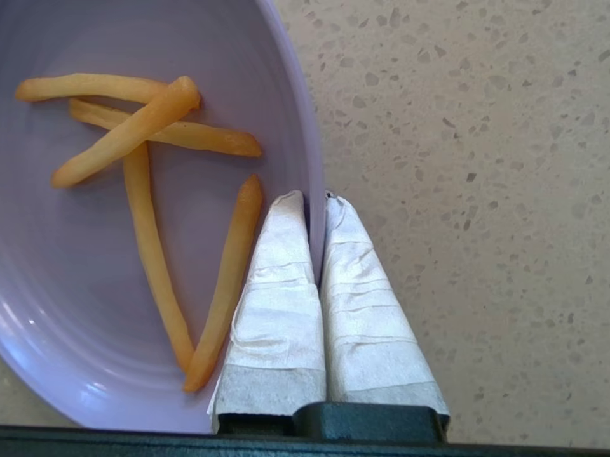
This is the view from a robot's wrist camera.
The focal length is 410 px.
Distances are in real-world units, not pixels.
distance from the spot at pixel (96,69) to the spot at pixel (211,95) is roughly 57 mm
Of the two, the spot at pixel (96,69) and the spot at pixel (540,132), the farther is the spot at pixel (96,69).
Given the spot at pixel (211,95) and the spot at pixel (117,308), the farther one from the lens is the spot at pixel (117,308).
The photo places the spot at pixel (251,226) at a depth of 156 mm.
Measured from the camera, the spot at pixel (492,356) is 167 mm away.
The spot at pixel (195,148) sits 159 mm from the camera.
Between the spot at pixel (492,356) and the spot at pixel (195,148), the distance is 143 mm.
